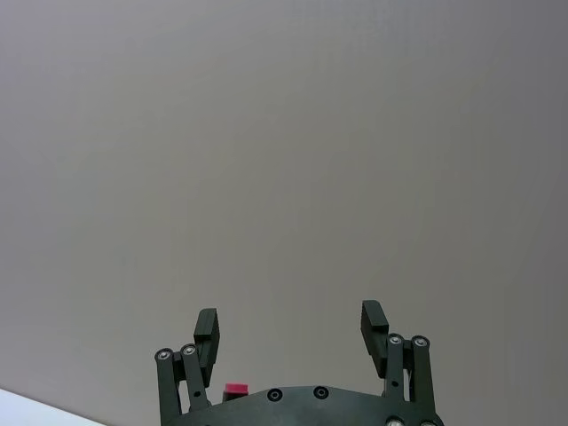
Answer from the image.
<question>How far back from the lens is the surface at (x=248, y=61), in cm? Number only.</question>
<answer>28.7</answer>
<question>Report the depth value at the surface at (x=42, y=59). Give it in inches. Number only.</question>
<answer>14.5</answer>
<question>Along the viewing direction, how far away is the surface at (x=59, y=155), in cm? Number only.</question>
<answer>37.6</answer>
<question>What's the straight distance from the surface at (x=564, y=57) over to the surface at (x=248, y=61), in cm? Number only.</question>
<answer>21.6</answer>
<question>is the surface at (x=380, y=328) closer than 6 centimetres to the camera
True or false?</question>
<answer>false</answer>
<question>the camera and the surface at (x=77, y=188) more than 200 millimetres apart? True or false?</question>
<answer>true</answer>
